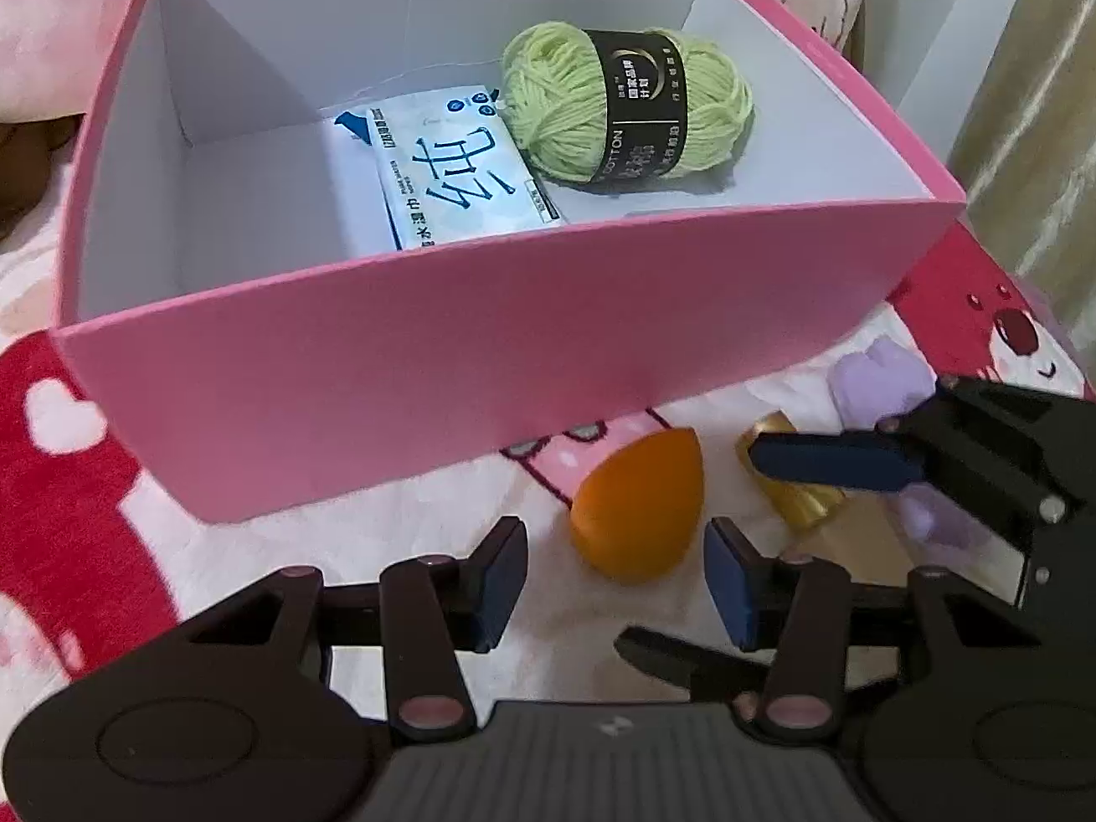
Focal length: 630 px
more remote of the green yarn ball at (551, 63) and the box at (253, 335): green yarn ball
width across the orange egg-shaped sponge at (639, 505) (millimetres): 42
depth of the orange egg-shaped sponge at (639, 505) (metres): 0.194
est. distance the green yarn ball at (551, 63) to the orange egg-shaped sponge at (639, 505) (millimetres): 195
